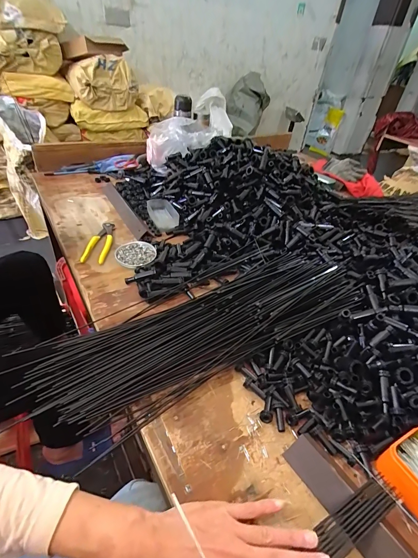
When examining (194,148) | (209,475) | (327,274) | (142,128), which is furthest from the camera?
(142,128)

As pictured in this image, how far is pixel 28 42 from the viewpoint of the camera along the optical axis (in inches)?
68.66

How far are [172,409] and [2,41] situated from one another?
231.6 cm

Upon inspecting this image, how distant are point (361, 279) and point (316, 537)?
0.433 meters

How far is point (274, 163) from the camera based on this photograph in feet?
2.740

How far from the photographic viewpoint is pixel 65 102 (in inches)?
74.68

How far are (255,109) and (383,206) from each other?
82.40 inches

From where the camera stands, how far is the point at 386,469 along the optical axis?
1.239 feet

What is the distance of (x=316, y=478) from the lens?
37.2 cm

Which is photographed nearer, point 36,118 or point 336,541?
point 336,541

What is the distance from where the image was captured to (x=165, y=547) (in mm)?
290

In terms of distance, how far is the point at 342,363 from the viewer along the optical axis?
0.484m

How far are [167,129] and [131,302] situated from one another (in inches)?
24.18

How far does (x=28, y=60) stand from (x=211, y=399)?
86.72 inches

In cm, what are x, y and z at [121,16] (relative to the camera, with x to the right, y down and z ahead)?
(-58.1, -173.9, 200.5)

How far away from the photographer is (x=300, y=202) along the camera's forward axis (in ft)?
2.637

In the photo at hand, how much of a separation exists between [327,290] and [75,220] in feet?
2.110

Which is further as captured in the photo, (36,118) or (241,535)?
(36,118)

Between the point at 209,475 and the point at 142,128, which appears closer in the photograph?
the point at 209,475

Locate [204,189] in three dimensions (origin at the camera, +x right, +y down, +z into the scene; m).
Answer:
(-0.013, -0.244, 0.827)

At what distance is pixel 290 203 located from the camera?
791mm

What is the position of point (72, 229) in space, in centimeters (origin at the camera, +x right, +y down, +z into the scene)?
(-35.0, -12.6, 77.3)

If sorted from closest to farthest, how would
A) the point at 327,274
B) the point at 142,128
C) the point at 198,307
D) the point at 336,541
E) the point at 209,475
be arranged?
the point at 336,541 < the point at 209,475 < the point at 198,307 < the point at 327,274 < the point at 142,128
